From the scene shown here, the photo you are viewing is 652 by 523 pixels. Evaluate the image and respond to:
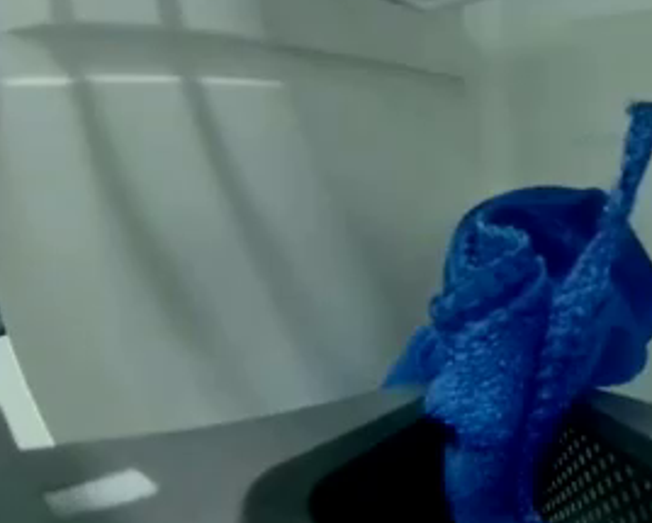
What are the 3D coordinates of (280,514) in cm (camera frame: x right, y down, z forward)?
(-1.0, 4.1, 6.0)

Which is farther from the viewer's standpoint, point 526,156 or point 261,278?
point 526,156

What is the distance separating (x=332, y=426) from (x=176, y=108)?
0.293 feet

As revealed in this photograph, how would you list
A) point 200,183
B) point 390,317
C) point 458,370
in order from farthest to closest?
1. point 390,317
2. point 200,183
3. point 458,370

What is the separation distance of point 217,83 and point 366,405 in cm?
9.6

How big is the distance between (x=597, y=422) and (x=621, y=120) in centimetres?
13.8

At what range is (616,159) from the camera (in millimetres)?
128

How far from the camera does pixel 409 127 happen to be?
0.494 ft

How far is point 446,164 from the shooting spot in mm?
166

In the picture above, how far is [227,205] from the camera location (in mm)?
116

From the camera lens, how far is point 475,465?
81 mm

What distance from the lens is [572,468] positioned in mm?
73

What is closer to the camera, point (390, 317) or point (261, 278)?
point (261, 278)

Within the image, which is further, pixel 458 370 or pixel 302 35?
pixel 302 35

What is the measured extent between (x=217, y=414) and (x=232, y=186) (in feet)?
0.225

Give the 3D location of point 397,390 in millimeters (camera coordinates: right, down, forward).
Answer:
(18, 36, 103)

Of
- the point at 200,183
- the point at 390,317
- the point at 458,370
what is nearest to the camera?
the point at 458,370

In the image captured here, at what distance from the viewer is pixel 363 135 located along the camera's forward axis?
0.138 metres

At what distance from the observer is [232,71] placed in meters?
0.108

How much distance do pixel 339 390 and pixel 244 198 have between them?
0.079m

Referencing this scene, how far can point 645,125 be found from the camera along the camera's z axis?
0.051 metres

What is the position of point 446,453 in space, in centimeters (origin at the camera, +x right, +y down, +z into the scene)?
(2.6, 4.9, 8.6)

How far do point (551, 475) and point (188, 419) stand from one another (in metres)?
0.104
